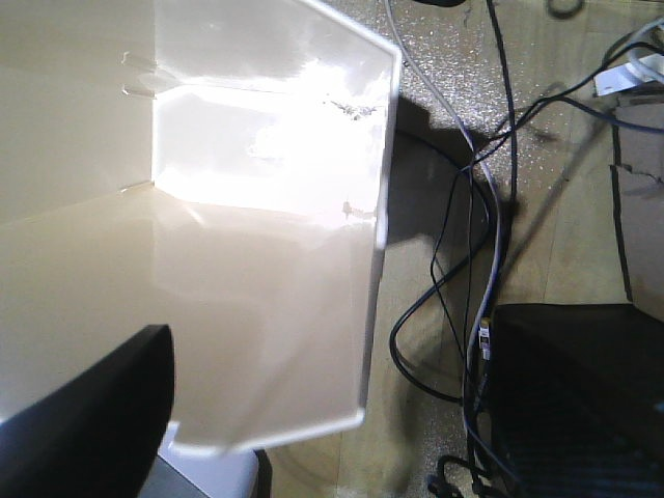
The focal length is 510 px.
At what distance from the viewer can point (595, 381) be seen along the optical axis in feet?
0.30

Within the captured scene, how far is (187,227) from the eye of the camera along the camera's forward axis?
0.56 m

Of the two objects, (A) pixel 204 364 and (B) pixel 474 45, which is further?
(B) pixel 474 45

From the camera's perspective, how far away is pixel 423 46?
66.0cm

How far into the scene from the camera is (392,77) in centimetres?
19.1

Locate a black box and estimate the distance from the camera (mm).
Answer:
(581,405), 84 mm

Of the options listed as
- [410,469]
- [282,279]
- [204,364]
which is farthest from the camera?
[410,469]

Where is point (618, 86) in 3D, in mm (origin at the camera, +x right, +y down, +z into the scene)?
(339, -174, 617)

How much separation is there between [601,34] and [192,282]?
58.2cm

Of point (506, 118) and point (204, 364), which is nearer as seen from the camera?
point (204, 364)

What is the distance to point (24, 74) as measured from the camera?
40.2 centimetres

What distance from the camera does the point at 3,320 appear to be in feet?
1.02

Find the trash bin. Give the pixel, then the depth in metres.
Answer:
[259, 259], 0.478 metres

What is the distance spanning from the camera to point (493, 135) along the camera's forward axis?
26.58 inches

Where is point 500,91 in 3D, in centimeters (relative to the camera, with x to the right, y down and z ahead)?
(21.4, -18.2, 66.5)

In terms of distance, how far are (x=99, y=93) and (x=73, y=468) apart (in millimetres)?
505

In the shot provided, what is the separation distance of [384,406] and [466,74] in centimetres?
47.0

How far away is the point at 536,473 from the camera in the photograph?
0.328 ft

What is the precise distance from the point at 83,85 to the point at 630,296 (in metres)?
0.69
